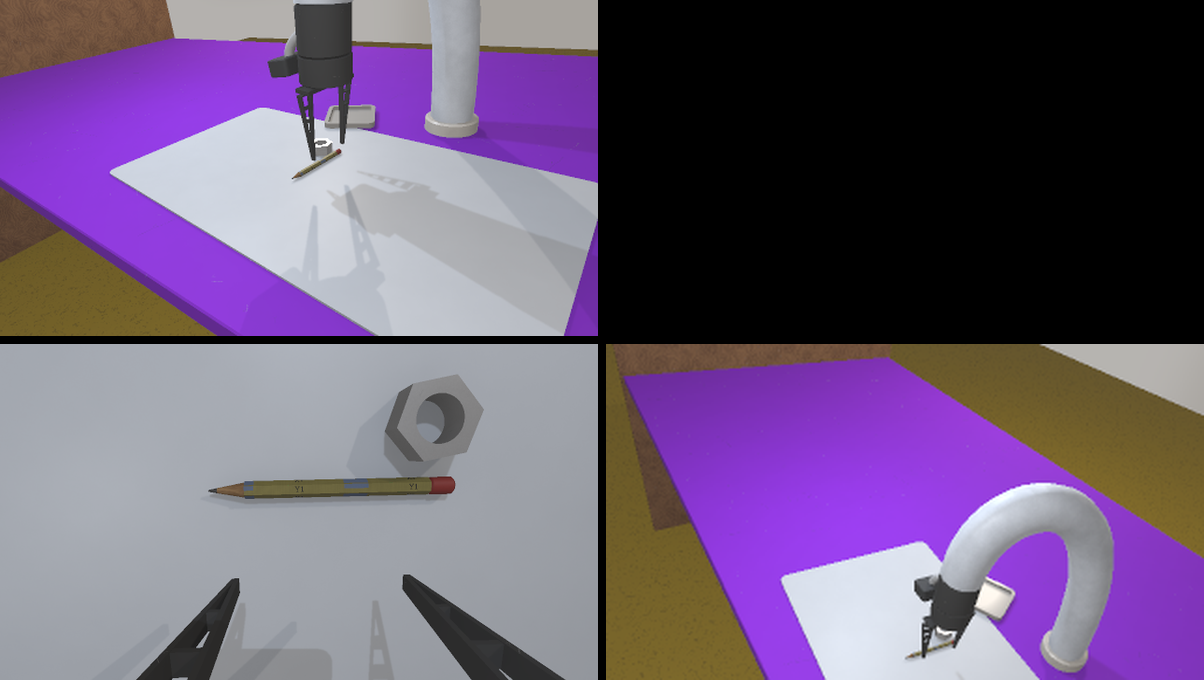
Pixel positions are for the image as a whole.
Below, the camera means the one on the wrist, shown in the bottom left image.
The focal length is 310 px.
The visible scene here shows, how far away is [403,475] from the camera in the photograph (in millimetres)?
150

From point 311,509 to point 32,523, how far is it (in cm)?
13.3

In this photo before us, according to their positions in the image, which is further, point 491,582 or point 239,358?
point 491,582

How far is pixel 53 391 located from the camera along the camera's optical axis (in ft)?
0.452

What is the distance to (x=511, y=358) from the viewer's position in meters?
0.142

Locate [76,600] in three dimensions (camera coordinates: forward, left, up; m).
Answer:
(0.154, 0.110, -0.044)

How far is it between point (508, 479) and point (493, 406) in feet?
0.118

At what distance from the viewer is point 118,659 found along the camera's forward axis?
160mm

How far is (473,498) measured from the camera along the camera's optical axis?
15.3 centimetres

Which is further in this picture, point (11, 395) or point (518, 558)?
point (518, 558)

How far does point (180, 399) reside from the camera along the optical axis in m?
0.140

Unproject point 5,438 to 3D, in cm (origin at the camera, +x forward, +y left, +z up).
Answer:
(14.0, 13.3, 3.3)

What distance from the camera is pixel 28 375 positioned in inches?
5.36

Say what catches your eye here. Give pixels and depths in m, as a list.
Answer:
- nut (453, 409): 0.136 m
- pencil (339, 487): 0.142 m

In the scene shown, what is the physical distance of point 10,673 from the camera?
0.160 m

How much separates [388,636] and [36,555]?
0.180 metres

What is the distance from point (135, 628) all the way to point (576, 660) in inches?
9.30

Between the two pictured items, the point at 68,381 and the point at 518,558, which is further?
the point at 518,558
